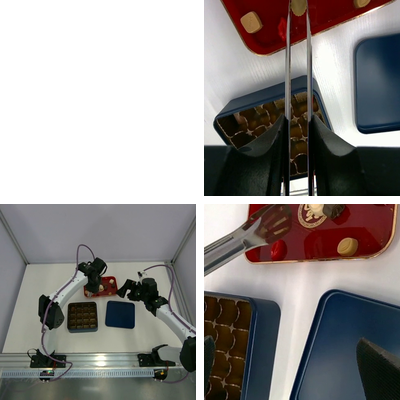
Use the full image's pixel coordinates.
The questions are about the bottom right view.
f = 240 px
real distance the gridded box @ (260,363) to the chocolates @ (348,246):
20cm
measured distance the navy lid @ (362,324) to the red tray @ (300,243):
15cm
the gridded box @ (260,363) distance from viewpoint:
35cm
